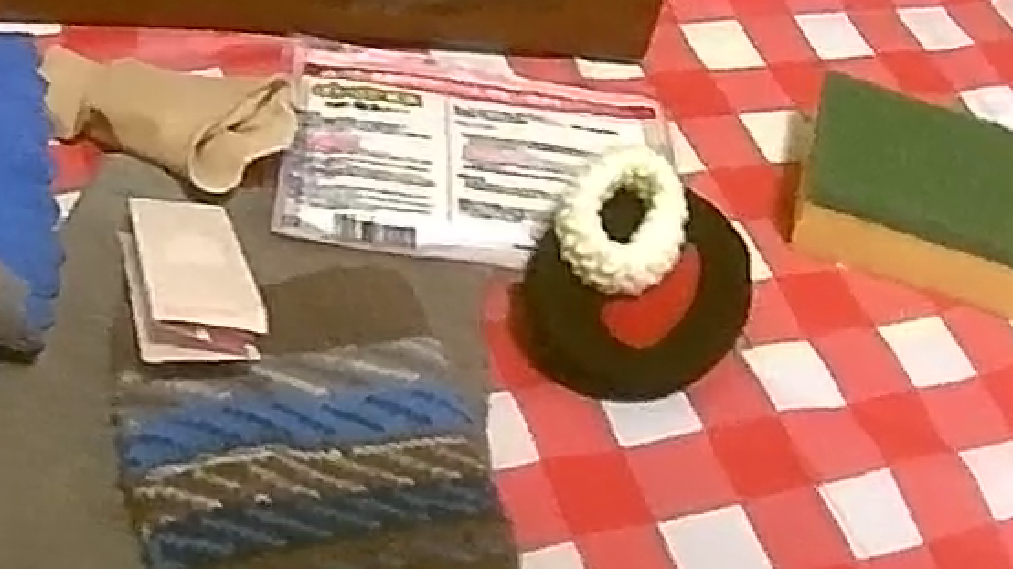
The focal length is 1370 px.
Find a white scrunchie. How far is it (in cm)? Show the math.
Pixel: (635, 279)
Opposite edges: (577, 178), (676, 264)
Size in the image = √((676 − 577)² + (264 − 178)²) = 131 px
Actual size ≈ 4.1 cm
Depth = focal length × actual size / size in the image = 1370 × 4.1 / 131 = 42.9 cm
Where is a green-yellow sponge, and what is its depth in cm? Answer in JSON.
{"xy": [946, 187], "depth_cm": 45.0}
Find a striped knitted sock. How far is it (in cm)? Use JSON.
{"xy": [324, 553], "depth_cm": 33.1}
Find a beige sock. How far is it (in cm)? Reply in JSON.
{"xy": [169, 114], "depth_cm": 43.3}
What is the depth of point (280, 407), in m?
0.355
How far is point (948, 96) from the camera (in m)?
0.535
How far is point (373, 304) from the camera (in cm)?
38.6
